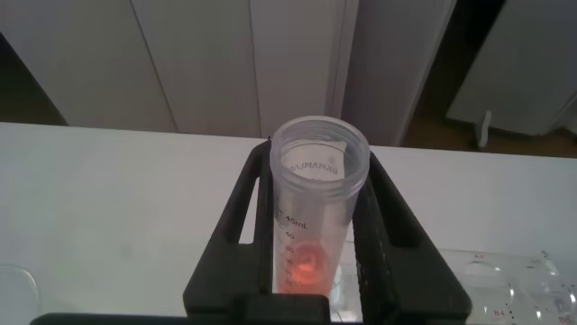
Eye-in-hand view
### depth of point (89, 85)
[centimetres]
111.3 centimetres

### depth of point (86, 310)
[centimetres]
23.6 centimetres

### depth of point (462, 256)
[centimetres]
20.1 centimetres

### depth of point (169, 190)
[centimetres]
31.4 centimetres

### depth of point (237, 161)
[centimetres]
34.2 centimetres

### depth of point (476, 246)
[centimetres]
27.6 centimetres

